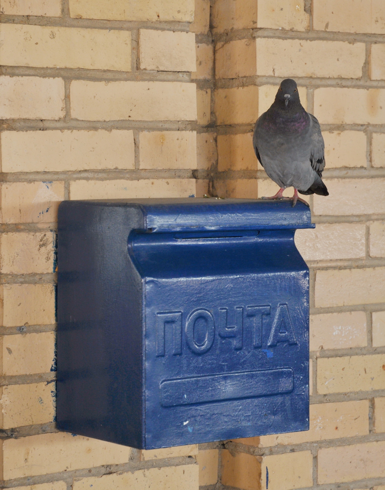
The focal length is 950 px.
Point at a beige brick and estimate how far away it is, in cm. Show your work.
Pixel: (289, 58)
Edges: (215, 58), (364, 58)
Span in pixels = 364 - 215 = 149 px
True span ≈ 23.8 cm
Depth = focal length * true span / span in pixels = 950 * 23.8 / 149 = 151.7 cm
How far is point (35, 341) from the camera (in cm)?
140.4
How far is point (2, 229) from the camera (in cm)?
138.1
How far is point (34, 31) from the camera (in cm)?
138.1
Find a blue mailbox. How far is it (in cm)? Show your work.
Pixel: (182, 319)
Edges: (59, 321), (308, 319)
Span in pixels = sqrt((308 - 59)^2 + (321 - 319)^2) = 249 px
True span ≈ 32.6 cm
Depth = focal length * true span / span in pixels = 950 * 32.6 / 249 = 124.4 cm
